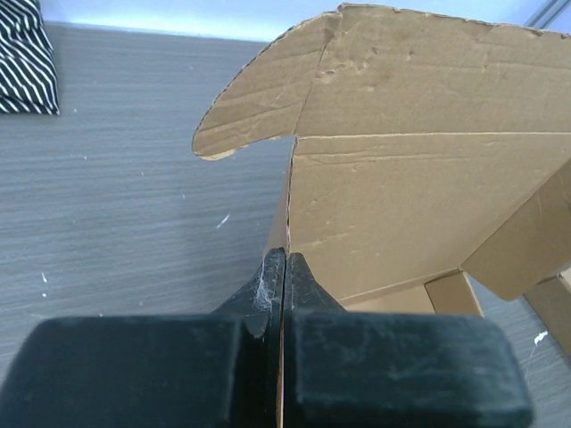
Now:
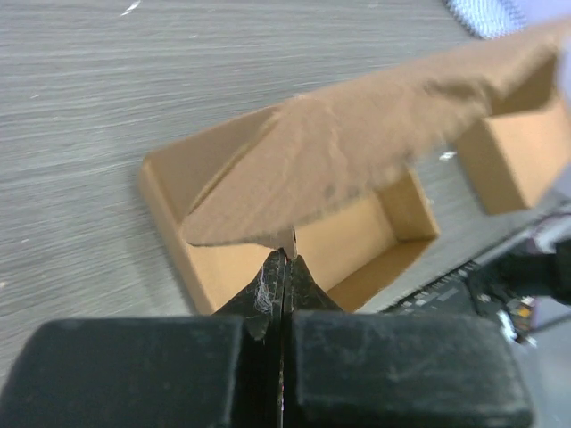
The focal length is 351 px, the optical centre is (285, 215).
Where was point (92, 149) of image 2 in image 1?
hidden
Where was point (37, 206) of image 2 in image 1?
hidden
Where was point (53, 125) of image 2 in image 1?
hidden
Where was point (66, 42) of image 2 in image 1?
[171, 255]
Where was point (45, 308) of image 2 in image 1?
out of view
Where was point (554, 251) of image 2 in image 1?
out of view
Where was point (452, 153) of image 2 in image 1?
[543, 333]
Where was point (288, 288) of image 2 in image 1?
on the gripper
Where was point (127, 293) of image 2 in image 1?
out of view
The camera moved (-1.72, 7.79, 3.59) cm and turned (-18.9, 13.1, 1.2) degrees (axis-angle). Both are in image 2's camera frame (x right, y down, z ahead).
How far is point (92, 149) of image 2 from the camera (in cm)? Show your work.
Same point in image 1: hidden, so can't triangulate
Estimated depth ~ 29.3 cm
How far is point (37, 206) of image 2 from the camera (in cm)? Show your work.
Same point in image 1: hidden, so can't triangulate
Estimated depth ~ 26.7 cm
